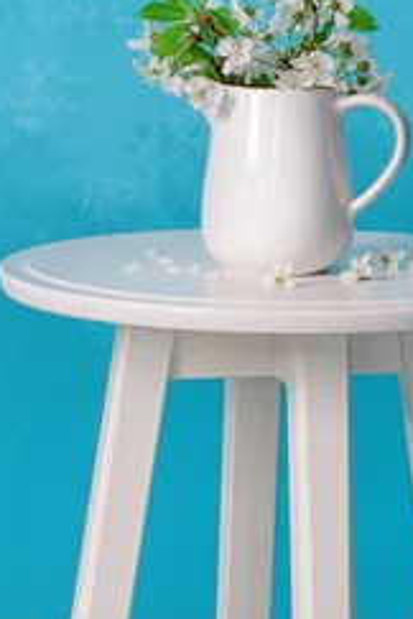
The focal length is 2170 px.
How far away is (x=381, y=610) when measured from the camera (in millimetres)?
2660

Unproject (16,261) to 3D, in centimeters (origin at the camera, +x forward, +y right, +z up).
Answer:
(189, -16, 4)

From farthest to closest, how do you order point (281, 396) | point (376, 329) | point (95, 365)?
point (95, 365), point (281, 396), point (376, 329)

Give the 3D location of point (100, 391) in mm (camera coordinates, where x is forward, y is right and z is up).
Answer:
(2626, -128, -99)

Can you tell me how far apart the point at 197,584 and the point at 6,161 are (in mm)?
565

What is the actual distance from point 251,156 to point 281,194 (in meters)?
0.04

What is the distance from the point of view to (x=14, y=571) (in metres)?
2.65

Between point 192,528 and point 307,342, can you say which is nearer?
point 307,342

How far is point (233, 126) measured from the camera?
184cm

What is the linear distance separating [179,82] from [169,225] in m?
0.76

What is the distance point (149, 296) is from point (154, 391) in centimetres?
14

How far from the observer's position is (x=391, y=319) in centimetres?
165

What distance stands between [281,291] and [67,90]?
910 mm

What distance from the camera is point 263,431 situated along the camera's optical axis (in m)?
2.04

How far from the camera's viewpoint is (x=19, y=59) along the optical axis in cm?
257

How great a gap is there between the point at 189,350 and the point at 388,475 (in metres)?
0.89

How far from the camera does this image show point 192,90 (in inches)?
72.4

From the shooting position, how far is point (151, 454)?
1.81m

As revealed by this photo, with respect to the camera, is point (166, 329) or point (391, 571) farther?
point (391, 571)

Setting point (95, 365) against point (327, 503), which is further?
point (95, 365)

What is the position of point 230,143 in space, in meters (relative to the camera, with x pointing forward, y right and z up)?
(1.84, 0.02, 0.14)

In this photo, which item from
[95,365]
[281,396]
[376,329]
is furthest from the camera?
[95,365]

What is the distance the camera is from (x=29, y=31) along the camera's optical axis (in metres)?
2.56
